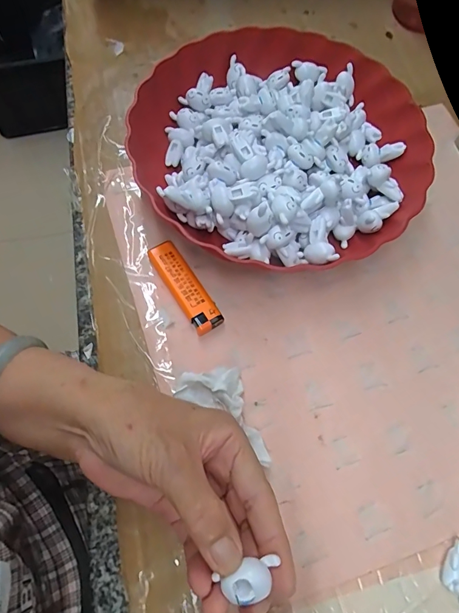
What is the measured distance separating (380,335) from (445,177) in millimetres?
187

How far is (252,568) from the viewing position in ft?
0.600

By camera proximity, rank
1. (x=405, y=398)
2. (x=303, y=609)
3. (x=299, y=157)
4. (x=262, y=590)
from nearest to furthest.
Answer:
(x=262, y=590) → (x=303, y=609) → (x=405, y=398) → (x=299, y=157)

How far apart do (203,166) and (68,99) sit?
0.178 meters

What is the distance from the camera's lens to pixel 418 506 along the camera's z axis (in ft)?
0.866

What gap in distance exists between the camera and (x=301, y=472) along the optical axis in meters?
0.266

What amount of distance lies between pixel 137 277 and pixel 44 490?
0.595 feet

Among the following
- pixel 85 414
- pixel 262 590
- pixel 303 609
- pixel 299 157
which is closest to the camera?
pixel 262 590

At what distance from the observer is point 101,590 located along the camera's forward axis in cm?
24.3

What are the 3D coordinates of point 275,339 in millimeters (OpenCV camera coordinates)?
(36, 26, 302)

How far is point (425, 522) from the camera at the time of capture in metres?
0.261

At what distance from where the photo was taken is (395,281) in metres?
0.330

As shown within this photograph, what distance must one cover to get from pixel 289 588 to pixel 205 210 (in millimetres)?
241

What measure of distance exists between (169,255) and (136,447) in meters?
0.160

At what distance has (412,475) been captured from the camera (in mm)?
271

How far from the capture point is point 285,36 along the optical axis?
376 mm

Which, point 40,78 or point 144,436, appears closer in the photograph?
point 144,436

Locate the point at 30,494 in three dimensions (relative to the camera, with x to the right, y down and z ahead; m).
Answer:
(-0.153, 0.144, 0.299)

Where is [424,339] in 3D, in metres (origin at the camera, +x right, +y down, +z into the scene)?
(0.156, 0.026, 0.310)

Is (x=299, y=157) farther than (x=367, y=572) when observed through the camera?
Yes

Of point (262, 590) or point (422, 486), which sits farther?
point (422, 486)

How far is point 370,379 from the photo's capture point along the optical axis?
296 millimetres

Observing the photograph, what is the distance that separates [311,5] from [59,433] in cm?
54.1
